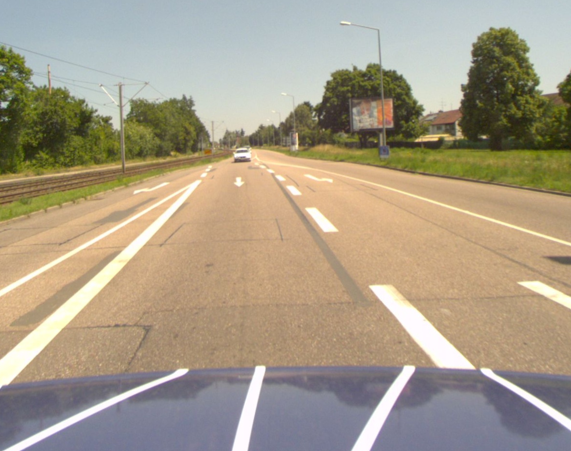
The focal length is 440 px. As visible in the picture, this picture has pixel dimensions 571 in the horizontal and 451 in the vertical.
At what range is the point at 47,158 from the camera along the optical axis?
42.0 meters

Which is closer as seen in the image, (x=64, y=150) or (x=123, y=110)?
(x=123, y=110)

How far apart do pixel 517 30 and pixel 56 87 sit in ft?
177

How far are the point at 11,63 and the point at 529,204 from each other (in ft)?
122

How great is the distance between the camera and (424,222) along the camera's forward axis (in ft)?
31.5

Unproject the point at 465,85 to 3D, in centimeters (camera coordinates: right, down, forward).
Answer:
(2162, -1689, 5238)

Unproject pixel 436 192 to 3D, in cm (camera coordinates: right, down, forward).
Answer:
(493, -117, 1491)

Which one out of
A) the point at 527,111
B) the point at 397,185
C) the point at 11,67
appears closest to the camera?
the point at 397,185

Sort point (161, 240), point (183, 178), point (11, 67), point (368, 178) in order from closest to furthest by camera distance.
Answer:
point (161, 240) < point (368, 178) < point (183, 178) < point (11, 67)

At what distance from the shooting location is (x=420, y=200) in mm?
12942

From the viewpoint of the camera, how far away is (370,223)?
9574 millimetres

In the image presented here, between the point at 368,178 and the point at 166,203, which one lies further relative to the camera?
the point at 368,178

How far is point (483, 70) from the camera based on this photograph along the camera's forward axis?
172 ft

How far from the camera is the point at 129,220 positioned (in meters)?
11.1

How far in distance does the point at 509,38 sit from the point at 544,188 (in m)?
44.9

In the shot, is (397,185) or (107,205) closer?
(107,205)

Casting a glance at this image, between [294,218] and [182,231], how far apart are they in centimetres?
261

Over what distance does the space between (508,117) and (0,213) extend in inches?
2037

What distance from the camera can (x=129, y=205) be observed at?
14.0 m

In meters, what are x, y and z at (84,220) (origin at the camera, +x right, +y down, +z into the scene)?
(-5.33, -0.14, 11.45)

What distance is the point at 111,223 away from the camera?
35.2ft

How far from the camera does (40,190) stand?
71.9ft

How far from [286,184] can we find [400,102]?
5712cm
